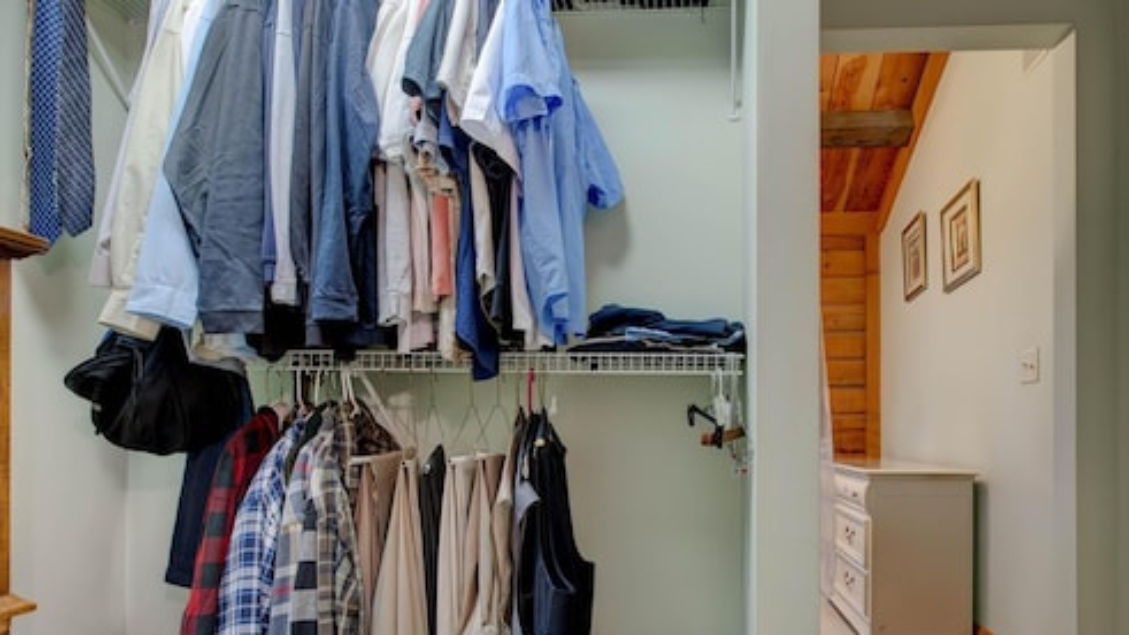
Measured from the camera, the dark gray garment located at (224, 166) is one hundred forty-nine centimetres away.
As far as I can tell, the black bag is one hundred seventy-three centimetres from the camera.
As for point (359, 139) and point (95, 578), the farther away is point (95, 578).
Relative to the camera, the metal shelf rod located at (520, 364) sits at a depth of one hundred seventy-seven centimetres.
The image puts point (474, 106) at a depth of one hundred forty-six centimetres.
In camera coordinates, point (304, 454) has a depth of one hundred fifty-nine centimetres.
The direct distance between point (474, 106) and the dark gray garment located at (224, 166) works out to forty-nine centimetres.
